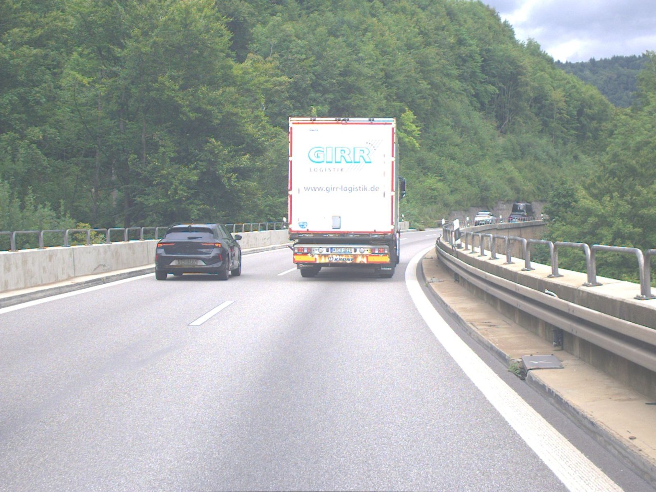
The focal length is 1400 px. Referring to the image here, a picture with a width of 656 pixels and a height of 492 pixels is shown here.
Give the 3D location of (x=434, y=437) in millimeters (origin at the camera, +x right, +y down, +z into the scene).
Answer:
(760, 1352, 10005)

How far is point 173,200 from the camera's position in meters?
69.2

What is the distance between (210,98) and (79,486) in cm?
6399

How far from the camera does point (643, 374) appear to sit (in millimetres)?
11404

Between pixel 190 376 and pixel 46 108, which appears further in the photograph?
pixel 46 108

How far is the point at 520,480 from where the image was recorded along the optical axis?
8311mm

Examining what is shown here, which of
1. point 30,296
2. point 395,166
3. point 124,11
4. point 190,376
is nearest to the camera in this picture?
point 190,376

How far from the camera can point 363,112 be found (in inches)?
1294

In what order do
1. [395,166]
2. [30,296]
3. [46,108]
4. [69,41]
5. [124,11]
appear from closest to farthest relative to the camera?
[30,296] → [395,166] → [46,108] → [69,41] → [124,11]

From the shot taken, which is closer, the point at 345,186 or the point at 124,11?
the point at 345,186

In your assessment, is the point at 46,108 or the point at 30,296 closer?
the point at 30,296

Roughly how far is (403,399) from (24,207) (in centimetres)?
5005

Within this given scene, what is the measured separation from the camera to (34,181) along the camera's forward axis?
70409 millimetres

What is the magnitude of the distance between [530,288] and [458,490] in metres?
9.34

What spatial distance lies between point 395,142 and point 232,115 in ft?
129

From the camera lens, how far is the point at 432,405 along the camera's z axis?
11601 millimetres

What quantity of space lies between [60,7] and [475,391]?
69.8m

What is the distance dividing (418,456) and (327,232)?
23697 mm

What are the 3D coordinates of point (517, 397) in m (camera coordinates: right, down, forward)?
(1.64, 1.31, 12.21)

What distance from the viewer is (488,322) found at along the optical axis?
1944 cm

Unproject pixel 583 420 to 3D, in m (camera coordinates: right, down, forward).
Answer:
(1.91, 1.29, 10.51)

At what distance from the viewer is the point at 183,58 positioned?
71.9 m

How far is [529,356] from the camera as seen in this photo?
14827 millimetres
